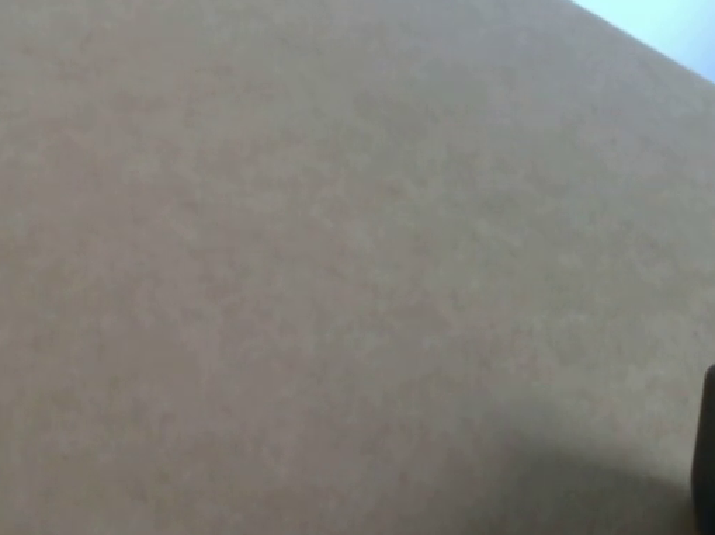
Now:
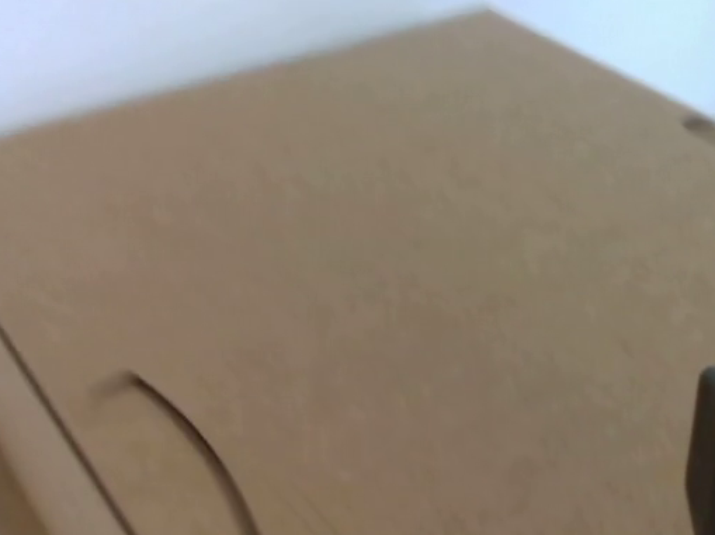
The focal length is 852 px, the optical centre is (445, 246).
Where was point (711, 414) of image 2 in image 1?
on the gripper
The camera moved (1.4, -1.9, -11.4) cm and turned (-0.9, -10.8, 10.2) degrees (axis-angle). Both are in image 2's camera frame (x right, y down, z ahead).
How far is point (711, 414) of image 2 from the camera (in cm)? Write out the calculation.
Match in image 1: it moves with the camera, so can't triangulate
Depth by eye ≈ 10.8 cm
